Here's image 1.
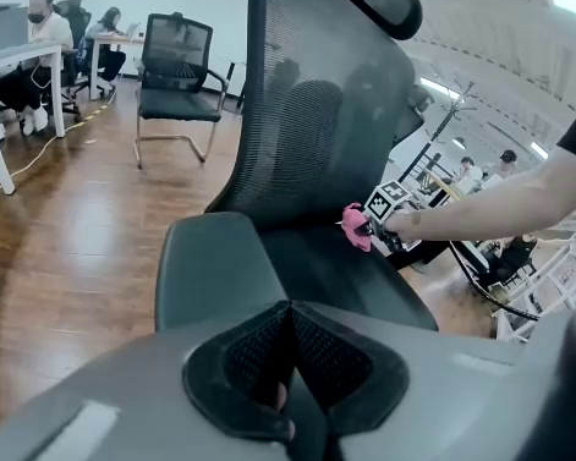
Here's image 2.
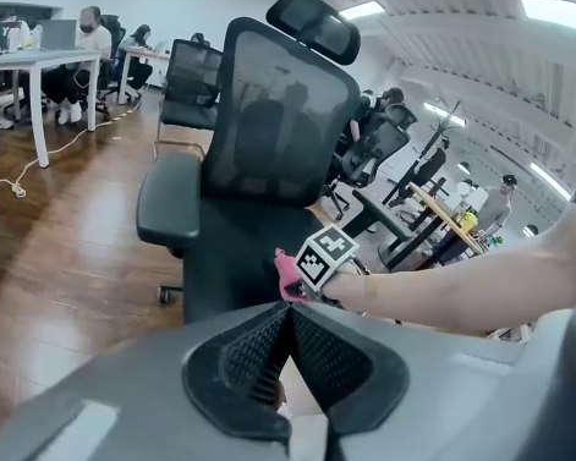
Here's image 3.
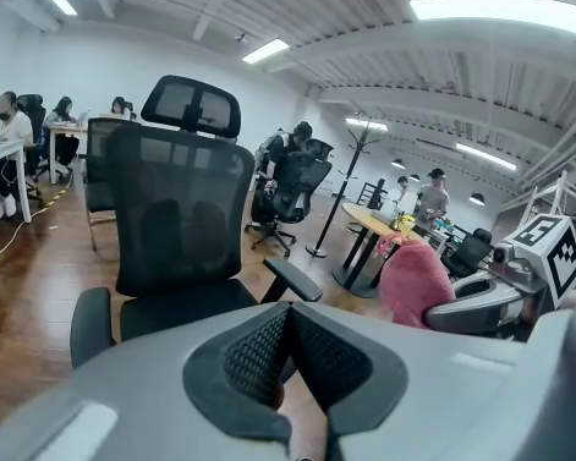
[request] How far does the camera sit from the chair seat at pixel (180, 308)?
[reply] It's 52.7 centimeters away.
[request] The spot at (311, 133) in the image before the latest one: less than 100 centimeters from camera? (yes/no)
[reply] Yes.
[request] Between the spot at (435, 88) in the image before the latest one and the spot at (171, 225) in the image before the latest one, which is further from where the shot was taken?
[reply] It's the spot at (435, 88) in the image before the latest one.
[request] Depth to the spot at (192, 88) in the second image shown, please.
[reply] It's roughly 112.6 centimeters from the lens.
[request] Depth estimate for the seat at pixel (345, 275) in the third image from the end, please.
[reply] The seat at pixel (345, 275) in the third image from the end sits about 41.1 centimeters away.
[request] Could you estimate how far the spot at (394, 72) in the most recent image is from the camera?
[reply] I'd estimate 211.2 centimeters.
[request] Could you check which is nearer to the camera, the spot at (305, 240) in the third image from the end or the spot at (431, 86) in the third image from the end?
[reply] The spot at (305, 240) in the third image from the end sits closer.
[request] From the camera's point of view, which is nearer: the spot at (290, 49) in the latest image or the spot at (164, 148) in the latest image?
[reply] Should be the spot at (164, 148) in the latest image.
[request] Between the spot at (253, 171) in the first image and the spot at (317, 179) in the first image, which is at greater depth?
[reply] The spot at (317, 179) in the first image is further away.
